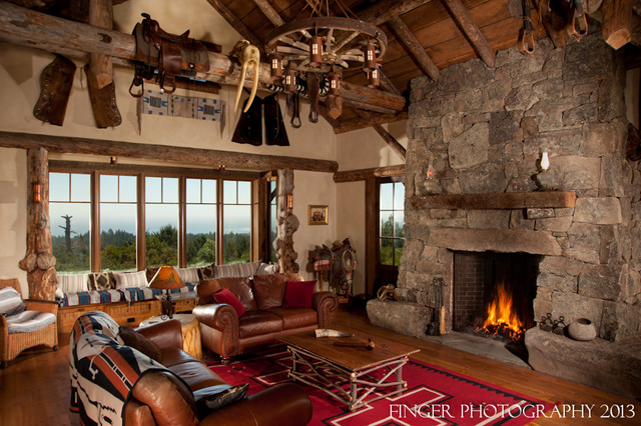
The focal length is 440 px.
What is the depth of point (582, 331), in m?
4.426
